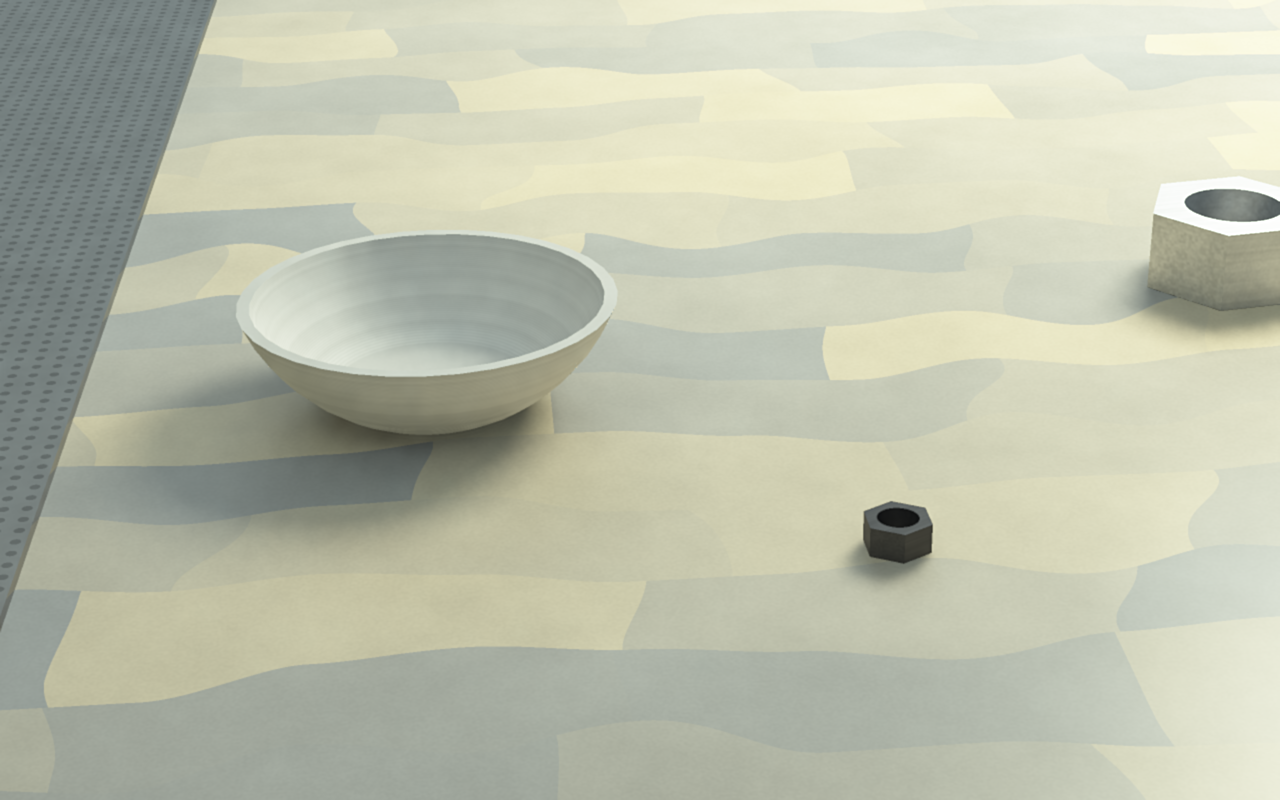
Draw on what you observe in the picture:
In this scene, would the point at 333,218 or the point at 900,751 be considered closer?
the point at 900,751

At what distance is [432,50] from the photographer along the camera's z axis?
0.801 meters

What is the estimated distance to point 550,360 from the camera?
0.508 meters

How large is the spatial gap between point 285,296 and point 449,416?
65 millimetres

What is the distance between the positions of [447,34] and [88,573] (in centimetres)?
38.5

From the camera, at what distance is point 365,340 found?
56.2 centimetres

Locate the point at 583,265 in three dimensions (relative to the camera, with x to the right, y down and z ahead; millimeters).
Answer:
(-13, -32, 553)

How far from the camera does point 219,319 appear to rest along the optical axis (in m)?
0.590

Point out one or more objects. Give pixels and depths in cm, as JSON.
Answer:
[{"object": "nut", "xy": [1217, 243], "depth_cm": 58.1}]

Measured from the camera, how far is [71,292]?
274.2 centimetres

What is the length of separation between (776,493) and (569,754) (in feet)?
0.351

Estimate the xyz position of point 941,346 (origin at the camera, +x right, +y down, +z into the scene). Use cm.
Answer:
(7.3, -1.3, 56.9)

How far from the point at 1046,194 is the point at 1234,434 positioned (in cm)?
15.7

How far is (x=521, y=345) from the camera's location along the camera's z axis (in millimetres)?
558

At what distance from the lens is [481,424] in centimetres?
52.3

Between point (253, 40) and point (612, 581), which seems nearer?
point (612, 581)

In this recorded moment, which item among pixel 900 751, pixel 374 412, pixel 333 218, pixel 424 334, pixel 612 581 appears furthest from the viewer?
pixel 333 218

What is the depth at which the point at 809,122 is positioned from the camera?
0.726 metres
